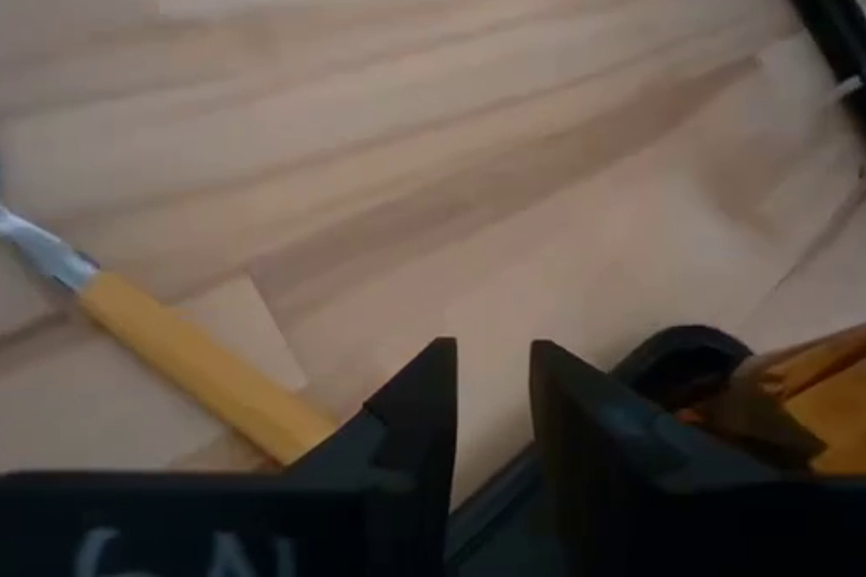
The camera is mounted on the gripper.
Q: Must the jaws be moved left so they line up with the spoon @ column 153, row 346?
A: yep
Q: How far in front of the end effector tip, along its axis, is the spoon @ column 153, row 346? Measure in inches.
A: 2.1
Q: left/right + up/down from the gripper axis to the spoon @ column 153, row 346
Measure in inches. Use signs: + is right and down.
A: -3.9, 0.9
